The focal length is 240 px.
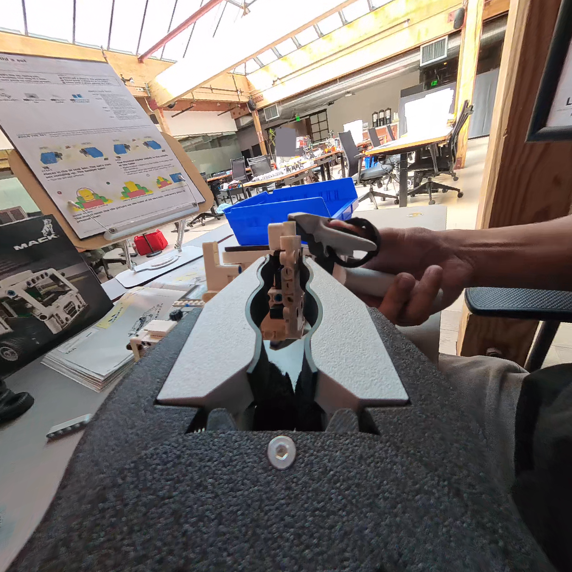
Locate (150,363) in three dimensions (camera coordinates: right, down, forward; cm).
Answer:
(-4.1, 2.4, 7.3)

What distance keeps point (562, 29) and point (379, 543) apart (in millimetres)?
725

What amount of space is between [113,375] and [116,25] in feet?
25.889

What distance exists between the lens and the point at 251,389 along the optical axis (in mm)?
71

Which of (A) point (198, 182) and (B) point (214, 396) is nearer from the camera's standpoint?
(B) point (214, 396)

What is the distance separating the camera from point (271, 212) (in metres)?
0.552

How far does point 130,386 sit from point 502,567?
83 mm

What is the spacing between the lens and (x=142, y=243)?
3.790 metres

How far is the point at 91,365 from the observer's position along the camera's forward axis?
31.8 centimetres

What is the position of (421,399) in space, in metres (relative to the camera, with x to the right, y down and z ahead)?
(0.036, 0.030, 0.064)

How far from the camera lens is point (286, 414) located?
0.677 ft

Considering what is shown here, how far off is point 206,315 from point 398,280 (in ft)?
0.562

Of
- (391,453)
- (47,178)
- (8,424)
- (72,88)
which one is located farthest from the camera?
(72,88)

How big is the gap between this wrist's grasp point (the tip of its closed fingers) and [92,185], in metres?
0.569

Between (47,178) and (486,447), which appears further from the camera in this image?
(47,178)

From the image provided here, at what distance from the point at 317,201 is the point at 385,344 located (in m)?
0.445

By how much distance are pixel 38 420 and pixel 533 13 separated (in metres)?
1.052

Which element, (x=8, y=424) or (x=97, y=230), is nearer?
(x=8, y=424)

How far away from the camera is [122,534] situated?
4.0 centimetres

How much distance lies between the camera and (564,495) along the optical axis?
7.05 inches

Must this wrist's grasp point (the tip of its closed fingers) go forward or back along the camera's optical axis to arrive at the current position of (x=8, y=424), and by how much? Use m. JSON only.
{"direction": "forward", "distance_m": 0.113}

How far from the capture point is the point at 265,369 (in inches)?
3.42

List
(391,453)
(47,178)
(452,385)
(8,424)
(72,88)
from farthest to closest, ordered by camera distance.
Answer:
(72,88) > (47,178) > (452,385) > (8,424) > (391,453)

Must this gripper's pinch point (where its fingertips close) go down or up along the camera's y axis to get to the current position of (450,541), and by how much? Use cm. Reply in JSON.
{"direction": "down", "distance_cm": 5.6}

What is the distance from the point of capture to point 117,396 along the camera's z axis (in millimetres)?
64

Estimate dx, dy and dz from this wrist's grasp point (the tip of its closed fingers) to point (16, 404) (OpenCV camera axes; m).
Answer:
(-0.306, 0.149, 0.120)

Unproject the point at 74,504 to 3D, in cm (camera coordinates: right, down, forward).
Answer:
(-4.0, 4.2, 4.6)
